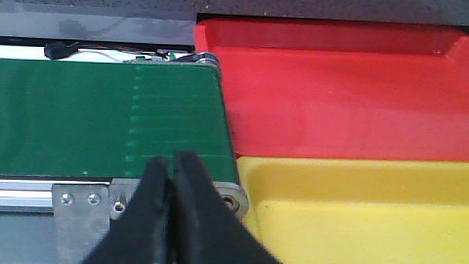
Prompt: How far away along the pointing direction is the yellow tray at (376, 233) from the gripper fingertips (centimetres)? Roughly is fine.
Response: The yellow tray at (376, 233): 18cm.

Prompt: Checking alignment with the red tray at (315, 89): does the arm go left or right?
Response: I'm going with right.

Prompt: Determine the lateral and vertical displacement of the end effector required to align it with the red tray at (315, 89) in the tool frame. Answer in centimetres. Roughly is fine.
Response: Move the gripper 15cm right and 14cm down.

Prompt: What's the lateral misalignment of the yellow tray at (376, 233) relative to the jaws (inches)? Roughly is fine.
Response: Estimate: 6in right.

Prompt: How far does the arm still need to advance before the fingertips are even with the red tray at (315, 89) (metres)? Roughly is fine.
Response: I'd say 0.37m.

